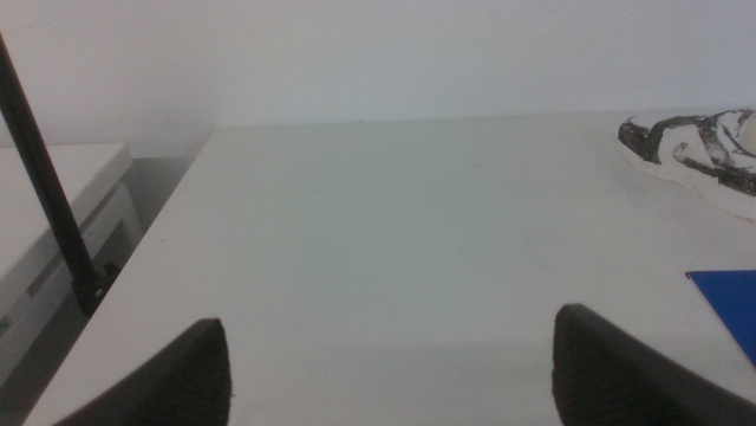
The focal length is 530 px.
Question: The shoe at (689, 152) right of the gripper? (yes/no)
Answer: yes

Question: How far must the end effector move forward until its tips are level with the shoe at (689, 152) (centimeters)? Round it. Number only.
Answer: 33

